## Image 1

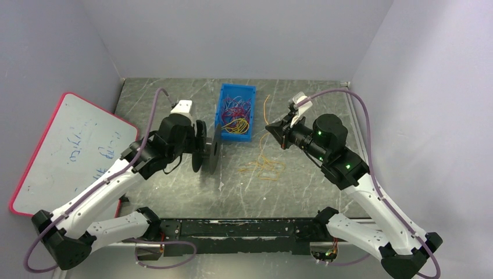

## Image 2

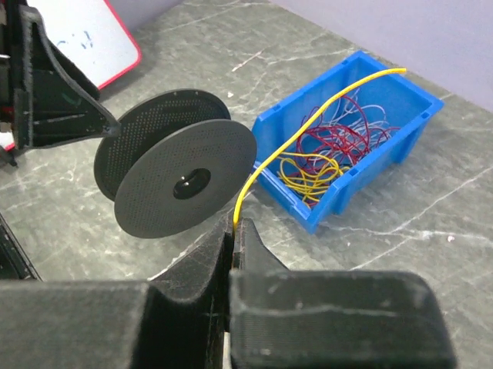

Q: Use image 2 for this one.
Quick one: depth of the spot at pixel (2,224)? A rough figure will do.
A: 54 centimetres
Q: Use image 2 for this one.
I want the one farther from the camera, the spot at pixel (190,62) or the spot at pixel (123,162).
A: The spot at pixel (190,62)
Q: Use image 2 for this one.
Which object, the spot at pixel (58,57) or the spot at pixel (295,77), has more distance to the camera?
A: The spot at pixel (295,77)
